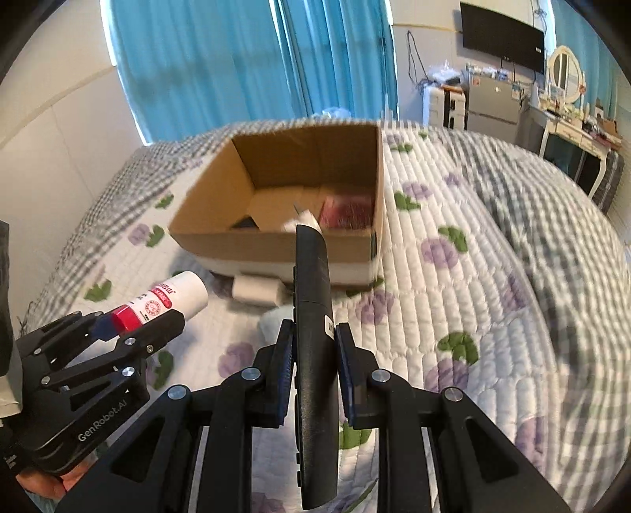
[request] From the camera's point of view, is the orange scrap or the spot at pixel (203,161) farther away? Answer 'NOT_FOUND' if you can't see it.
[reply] NOT_FOUND
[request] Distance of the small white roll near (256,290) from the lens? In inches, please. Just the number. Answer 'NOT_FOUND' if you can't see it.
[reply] 9.8
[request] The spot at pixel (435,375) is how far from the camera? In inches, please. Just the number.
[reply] 7.1
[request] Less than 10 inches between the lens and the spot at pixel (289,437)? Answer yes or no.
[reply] yes
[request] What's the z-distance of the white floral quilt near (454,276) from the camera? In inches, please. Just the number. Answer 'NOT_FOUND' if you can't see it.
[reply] 8.8
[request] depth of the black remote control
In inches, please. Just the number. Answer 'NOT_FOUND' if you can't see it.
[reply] 4.3
